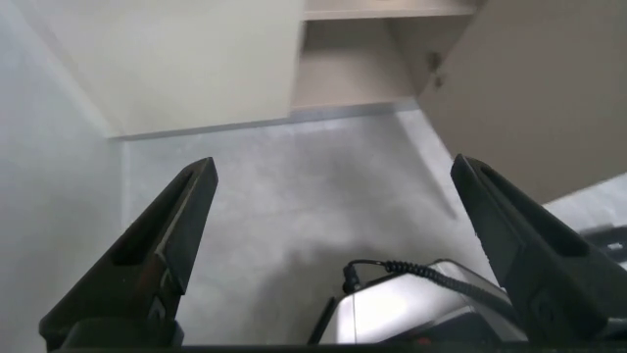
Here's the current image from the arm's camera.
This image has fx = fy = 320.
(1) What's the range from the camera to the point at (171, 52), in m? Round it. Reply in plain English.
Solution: The point at (171, 52) sits 0.55m from the camera.
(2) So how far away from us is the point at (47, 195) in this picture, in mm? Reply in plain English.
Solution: The distance between the lens and the point at (47, 195) is 469mm.
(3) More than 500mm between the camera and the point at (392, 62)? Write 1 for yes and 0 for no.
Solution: 1
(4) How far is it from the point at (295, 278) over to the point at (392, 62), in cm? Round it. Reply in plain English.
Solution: The real-world distance between the point at (295, 278) and the point at (392, 62) is approximately 68cm.
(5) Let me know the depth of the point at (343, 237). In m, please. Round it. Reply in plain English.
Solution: The distance from the camera to the point at (343, 237) is 0.85m.
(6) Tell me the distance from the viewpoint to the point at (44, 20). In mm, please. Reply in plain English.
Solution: The distance from the camera to the point at (44, 20) is 442mm.
